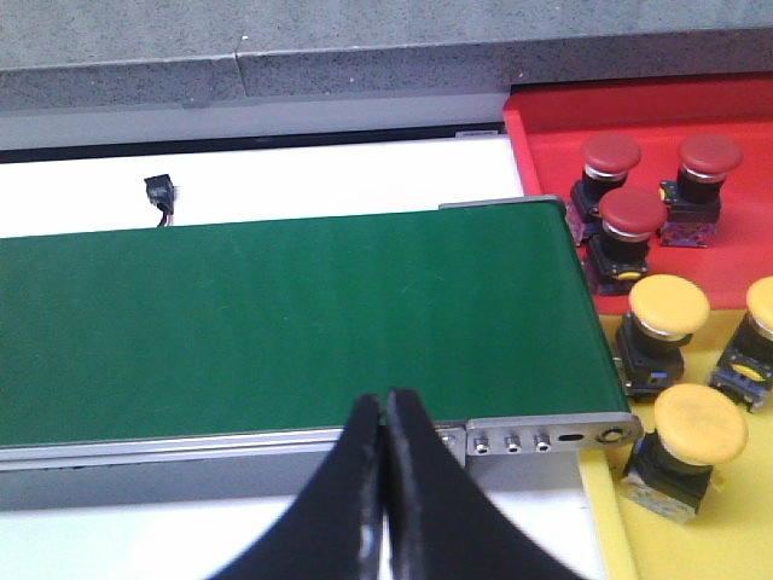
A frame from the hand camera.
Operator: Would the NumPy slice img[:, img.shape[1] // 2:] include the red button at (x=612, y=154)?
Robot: yes
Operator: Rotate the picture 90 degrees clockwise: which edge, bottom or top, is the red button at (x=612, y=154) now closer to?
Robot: bottom
